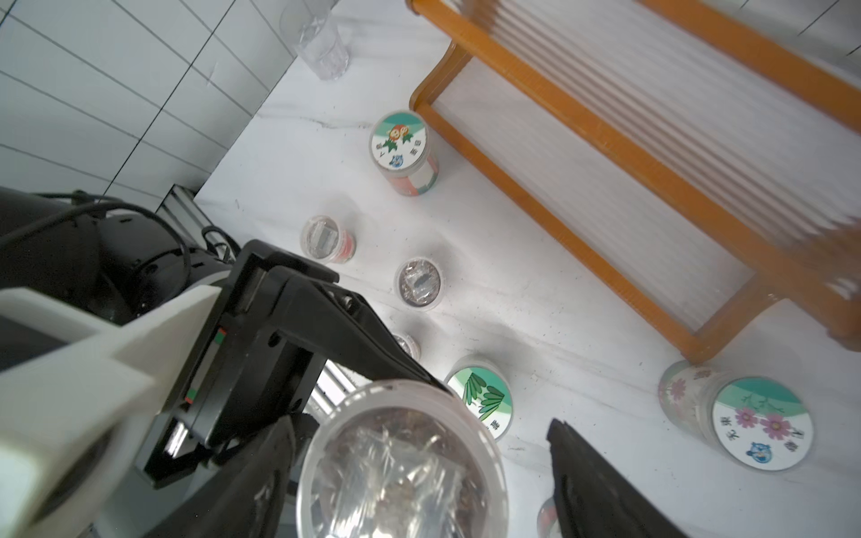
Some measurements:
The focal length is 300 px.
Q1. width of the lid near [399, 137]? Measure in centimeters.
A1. 7.7

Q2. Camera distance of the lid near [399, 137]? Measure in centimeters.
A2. 39.9

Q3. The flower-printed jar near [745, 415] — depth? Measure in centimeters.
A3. 28.1

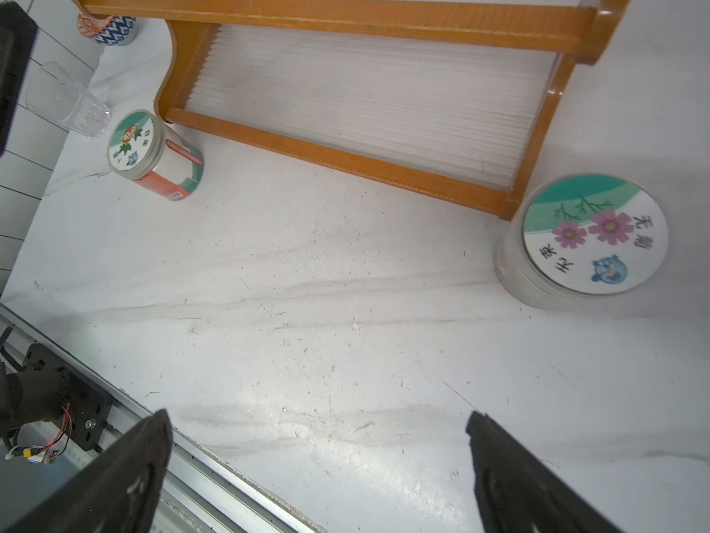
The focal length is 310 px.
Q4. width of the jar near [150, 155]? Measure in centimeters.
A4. 7.8

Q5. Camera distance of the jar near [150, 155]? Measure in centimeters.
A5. 37.6

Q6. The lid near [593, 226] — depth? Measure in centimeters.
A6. 20.0

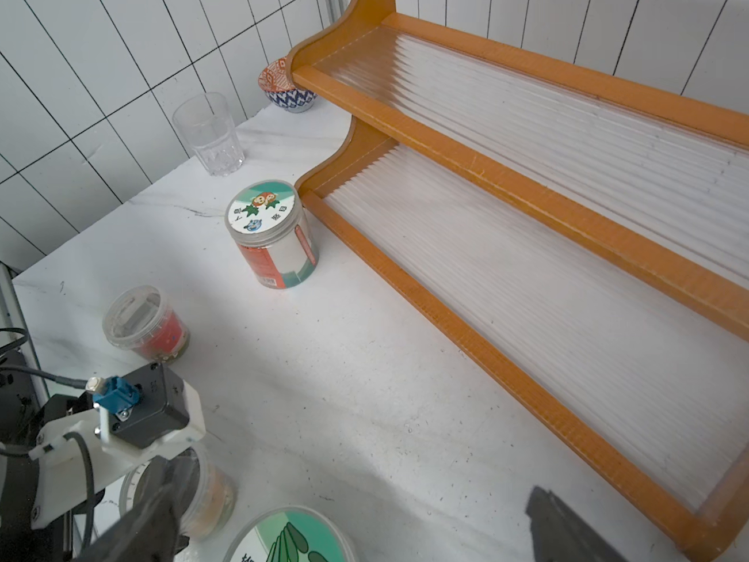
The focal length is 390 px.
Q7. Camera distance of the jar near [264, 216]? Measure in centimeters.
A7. 41.0

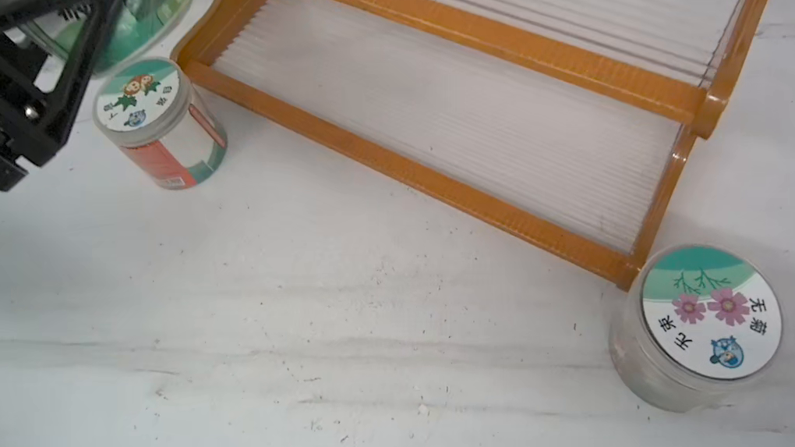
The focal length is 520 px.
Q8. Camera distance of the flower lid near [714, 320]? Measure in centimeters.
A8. 30.5

